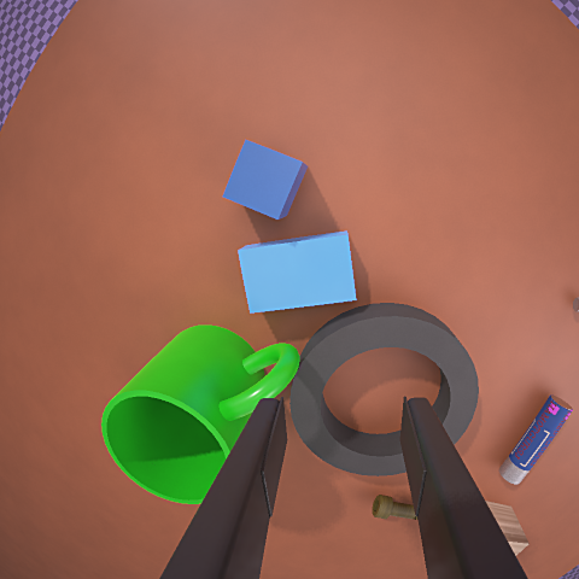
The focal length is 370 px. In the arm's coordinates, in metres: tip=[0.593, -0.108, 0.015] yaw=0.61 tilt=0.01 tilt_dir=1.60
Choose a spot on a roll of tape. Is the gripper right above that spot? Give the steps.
Roll of tape: pixel (362, 337)
Where the gripper would land: (342, 329)
Error right in the image: about 0.010 m
Error up in the image: about -0.005 m
Image right, in the arm's axes = (cos(yaw), sin(yaw)) = (cos(0.61), sin(0.61)) = (0.820, 0.573)
Image up, in the arm's axes = (-sin(yaw), cos(yaw)) = (-0.573, 0.820)
Move = error right * image right + error up * image up = 0.010 * (0.820, 0.573) + (-0.005) * (-0.573, 0.820) = (0.011, 0.002) m
New position = tip + move = (0.593, -0.108) + (0.011, 0.002) = (0.604, -0.106) m
Distance to move = sqrt(0.011^2 + 0.002^2) = 0.011 m
Lined up (within 0.02 m)? 0.011 < 0.02, so yes
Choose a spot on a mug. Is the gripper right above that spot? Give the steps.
Mug: pixel (202, 389)
Where the gripper would land: (342, 329)
Error right in the image: about -0.064 m
Error up in the image: about -0.013 m
Image right, in the arm's axes = (cos(yaw), sin(yaw)) = (cos(0.61), sin(0.61)) = (0.820, 0.573)
Image up, in the arm's axes = (-sin(yaw), cos(yaw)) = (-0.573, 0.820)
Move = error right * image right + error up * image up = -0.064 * (0.820, 0.573) + (-0.013) * (-0.573, 0.820) = (-0.045, -0.047) m
New position = tip + move = (0.593, -0.108) + (-0.045, -0.047) = (0.548, -0.155) m
Distance to move = sqrt((-0.045)^2 + (-0.047)^2) = 0.065 m
Lined up (within 0.02 m)? 0.065 >= 0.02, so no
